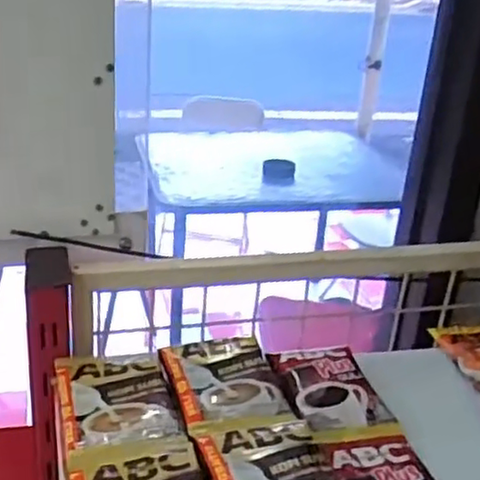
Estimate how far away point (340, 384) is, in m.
0.52
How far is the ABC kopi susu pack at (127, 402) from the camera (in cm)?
50.3
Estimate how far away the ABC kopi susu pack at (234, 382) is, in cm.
52.2
